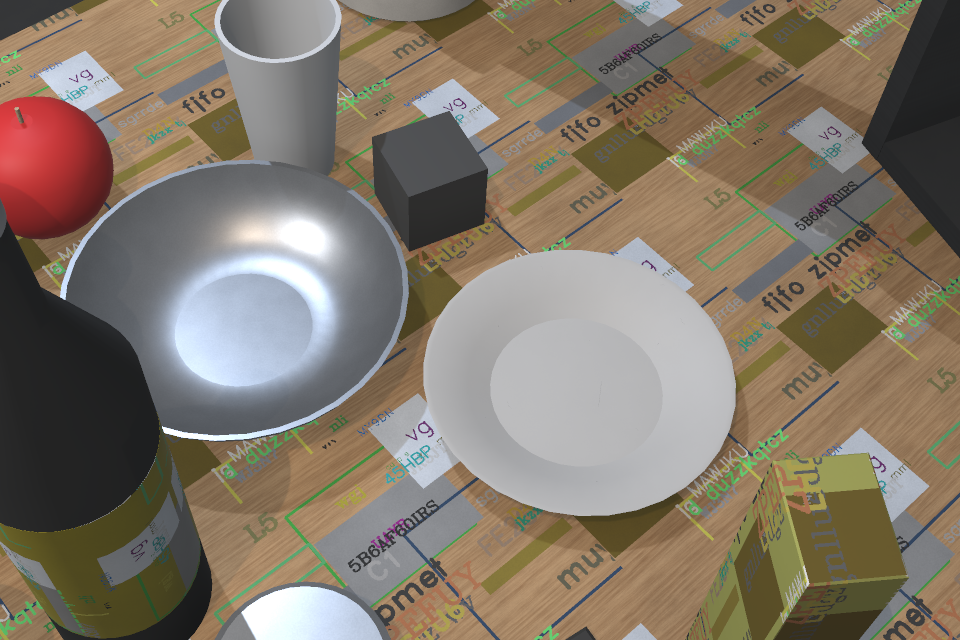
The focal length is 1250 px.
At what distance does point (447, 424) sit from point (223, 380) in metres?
0.127

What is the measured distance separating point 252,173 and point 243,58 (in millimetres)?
78

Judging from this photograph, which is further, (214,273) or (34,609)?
(214,273)

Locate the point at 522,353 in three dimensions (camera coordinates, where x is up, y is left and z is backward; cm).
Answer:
(-1.9, -2.4, -69.2)

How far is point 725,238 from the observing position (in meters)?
0.750

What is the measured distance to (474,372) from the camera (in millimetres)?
679

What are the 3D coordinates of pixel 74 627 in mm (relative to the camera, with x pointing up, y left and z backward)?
(-135, 178, -548)

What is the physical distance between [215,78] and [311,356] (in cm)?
22.9

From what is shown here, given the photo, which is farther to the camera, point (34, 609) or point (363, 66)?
point (363, 66)

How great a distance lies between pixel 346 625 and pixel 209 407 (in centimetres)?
15.6

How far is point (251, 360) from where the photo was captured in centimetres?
68.3

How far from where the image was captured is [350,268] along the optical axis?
708 millimetres

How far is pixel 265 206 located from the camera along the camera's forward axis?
0.723 m

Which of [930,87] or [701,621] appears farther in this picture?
[930,87]

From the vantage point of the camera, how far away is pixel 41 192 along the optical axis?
0.677 m

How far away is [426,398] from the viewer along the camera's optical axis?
65.4cm

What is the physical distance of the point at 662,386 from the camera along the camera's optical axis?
683 mm
